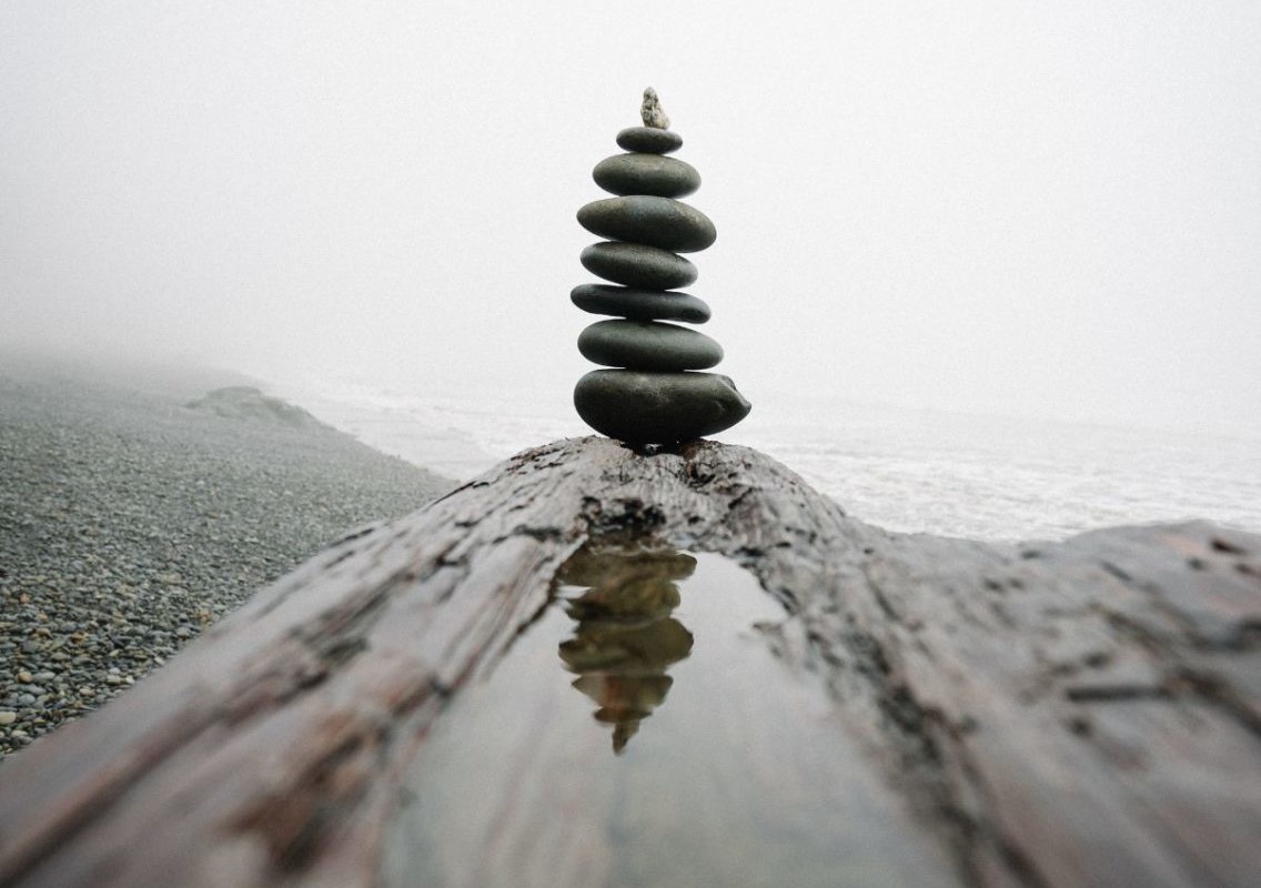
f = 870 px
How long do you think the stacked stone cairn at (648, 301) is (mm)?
205
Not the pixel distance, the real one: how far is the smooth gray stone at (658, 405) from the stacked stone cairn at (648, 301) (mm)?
64
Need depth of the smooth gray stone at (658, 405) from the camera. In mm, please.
489
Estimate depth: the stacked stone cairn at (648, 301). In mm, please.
505
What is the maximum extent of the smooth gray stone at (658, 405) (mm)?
100
